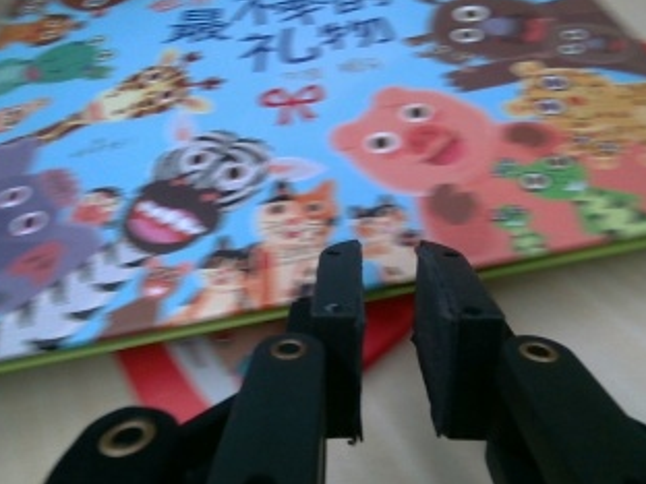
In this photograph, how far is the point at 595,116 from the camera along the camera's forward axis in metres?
0.13

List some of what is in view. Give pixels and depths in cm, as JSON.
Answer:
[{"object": "red book", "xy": [164, 373], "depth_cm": 13.8}]

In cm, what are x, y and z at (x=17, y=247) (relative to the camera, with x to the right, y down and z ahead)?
(-8.5, 0.1, 12.8)

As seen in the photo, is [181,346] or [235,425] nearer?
[235,425]

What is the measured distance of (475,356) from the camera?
0.226ft

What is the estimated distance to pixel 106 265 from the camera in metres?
0.12

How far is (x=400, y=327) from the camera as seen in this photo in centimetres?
13.3

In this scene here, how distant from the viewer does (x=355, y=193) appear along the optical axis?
12.7 cm

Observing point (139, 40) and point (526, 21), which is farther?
point (139, 40)

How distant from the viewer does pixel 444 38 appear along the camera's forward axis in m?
0.17

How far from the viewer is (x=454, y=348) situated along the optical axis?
0.226 feet

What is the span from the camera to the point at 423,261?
0.287 ft

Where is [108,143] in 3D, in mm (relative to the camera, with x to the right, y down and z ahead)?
(-76, -35, 162)

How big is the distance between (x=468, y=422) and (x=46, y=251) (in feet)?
0.38

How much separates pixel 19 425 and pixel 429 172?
0.15 m

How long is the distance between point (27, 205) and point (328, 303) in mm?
115

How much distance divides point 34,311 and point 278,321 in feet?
0.20

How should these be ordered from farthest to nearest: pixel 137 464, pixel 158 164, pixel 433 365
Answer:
pixel 158 164 → pixel 433 365 → pixel 137 464
